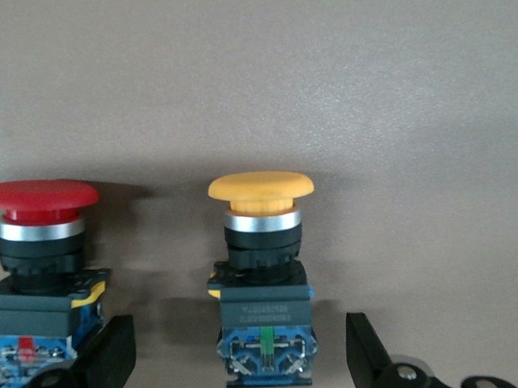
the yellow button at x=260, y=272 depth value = 13.7 centimeters.
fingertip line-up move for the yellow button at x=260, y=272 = 0.9 centimeters right, then 3.1 centimeters up.
